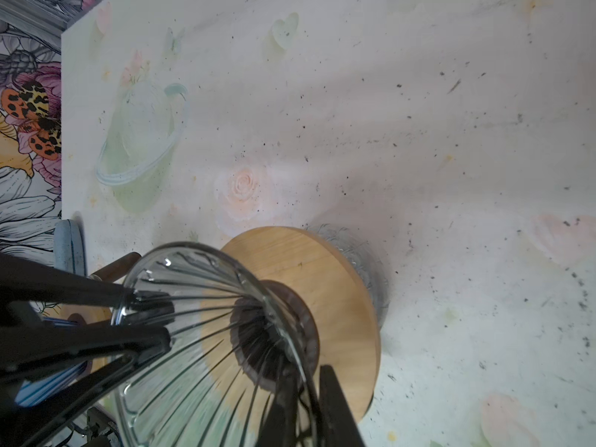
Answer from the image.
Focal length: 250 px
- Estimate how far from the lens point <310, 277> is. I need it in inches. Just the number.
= 5.2
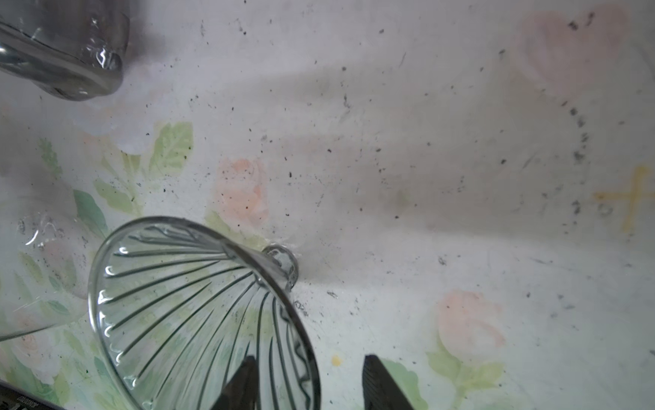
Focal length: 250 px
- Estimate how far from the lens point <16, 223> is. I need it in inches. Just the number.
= 9.9
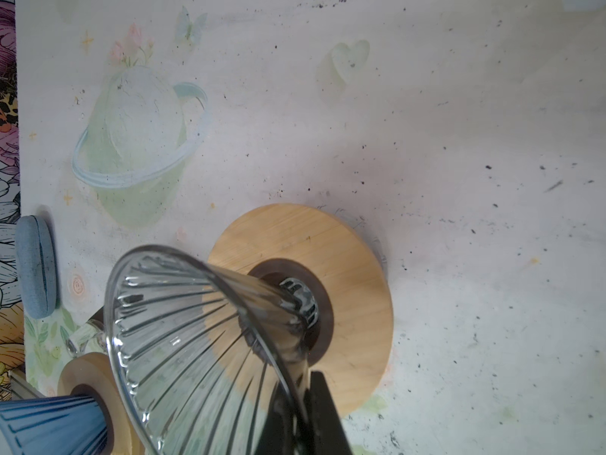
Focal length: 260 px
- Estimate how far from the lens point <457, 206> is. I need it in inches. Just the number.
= 8.0
